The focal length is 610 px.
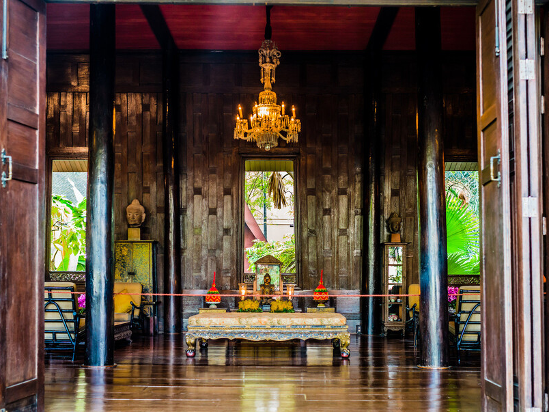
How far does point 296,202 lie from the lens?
10624 mm

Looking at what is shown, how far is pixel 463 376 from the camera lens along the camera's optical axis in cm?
611

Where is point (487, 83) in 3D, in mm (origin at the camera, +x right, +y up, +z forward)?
(1453, 835, 4222)

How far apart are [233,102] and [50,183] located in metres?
3.48

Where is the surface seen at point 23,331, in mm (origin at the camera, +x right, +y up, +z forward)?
(-1665, -834, 4046)

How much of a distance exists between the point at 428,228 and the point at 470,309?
1.12 m

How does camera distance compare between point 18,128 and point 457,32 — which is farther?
point 457,32

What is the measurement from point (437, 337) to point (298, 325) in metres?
1.55

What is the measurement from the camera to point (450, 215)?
1105 centimetres

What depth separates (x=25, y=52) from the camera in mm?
4173

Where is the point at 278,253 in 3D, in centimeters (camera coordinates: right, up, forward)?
(8, -82, 1064)

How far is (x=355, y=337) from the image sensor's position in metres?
9.59

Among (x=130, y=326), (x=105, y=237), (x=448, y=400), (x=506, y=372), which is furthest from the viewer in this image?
(x=130, y=326)

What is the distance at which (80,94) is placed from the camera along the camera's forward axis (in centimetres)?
1075

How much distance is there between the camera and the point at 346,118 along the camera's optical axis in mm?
10789

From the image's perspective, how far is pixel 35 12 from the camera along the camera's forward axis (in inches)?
170

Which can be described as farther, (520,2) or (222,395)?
(222,395)

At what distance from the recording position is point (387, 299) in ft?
31.8

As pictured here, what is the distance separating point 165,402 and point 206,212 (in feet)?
19.9

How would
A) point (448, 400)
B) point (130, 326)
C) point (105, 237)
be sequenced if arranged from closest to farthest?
1. point (448, 400)
2. point (105, 237)
3. point (130, 326)

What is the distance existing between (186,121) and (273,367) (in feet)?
17.9

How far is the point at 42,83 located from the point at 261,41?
258 inches
